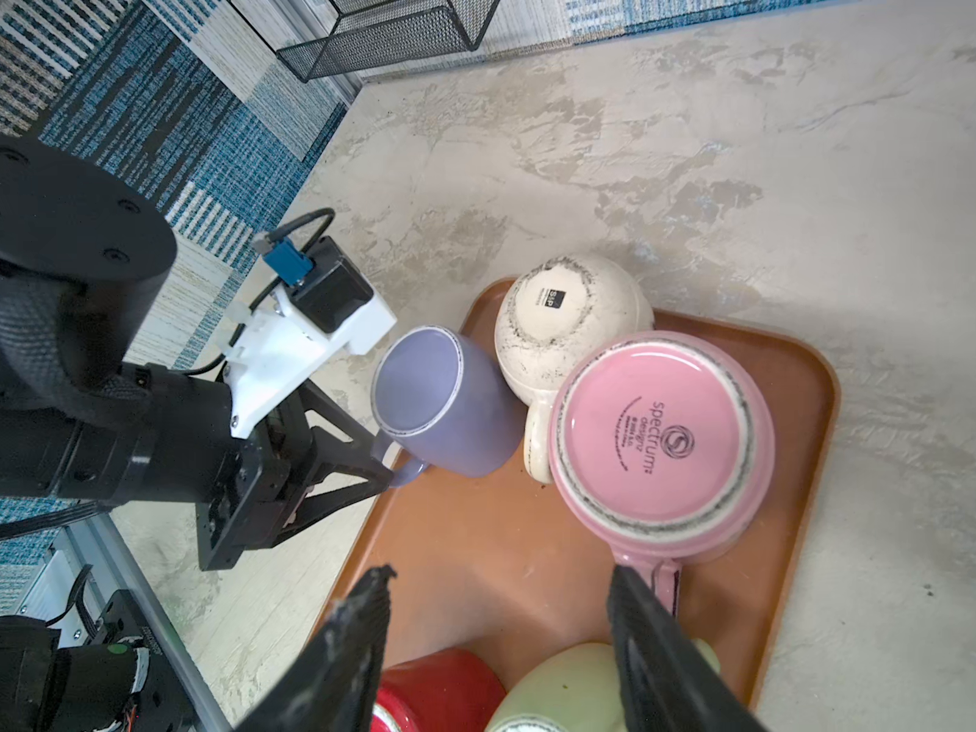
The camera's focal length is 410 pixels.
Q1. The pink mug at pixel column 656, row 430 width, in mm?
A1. About 83 mm.

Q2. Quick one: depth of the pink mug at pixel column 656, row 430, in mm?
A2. Its depth is about 164 mm.

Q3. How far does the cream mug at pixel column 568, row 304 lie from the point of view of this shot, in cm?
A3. 23.3 cm or so.

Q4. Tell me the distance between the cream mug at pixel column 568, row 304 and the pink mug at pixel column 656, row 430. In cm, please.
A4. They're about 9.2 cm apart.

